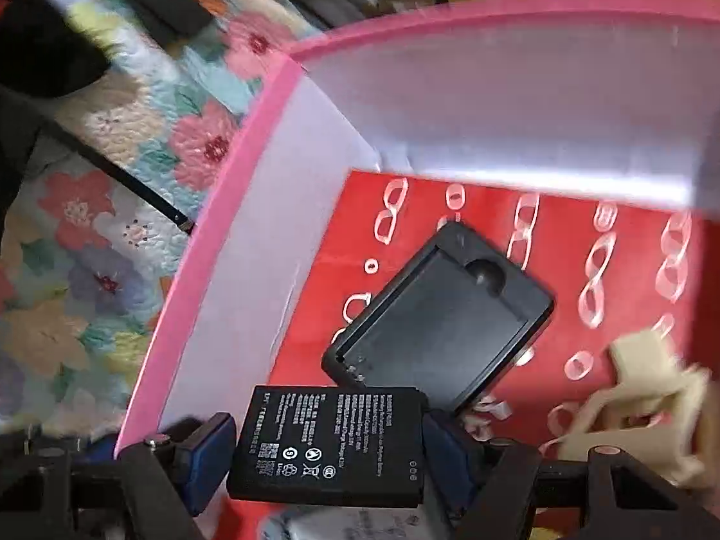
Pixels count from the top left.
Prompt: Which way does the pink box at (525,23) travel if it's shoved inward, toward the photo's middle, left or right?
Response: left

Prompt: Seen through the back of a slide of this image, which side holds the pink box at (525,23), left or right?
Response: left

